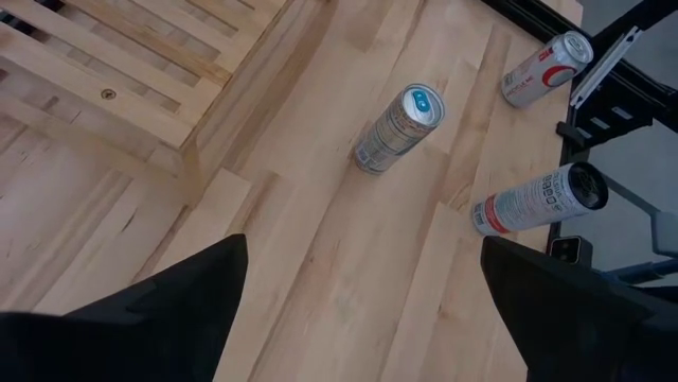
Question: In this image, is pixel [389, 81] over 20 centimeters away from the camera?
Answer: Yes

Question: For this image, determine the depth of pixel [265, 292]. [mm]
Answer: 377 millimeters

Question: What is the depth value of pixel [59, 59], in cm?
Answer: 22.0 centimeters

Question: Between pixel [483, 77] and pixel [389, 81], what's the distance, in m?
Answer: 0.191 meters

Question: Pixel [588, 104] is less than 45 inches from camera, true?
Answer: Yes

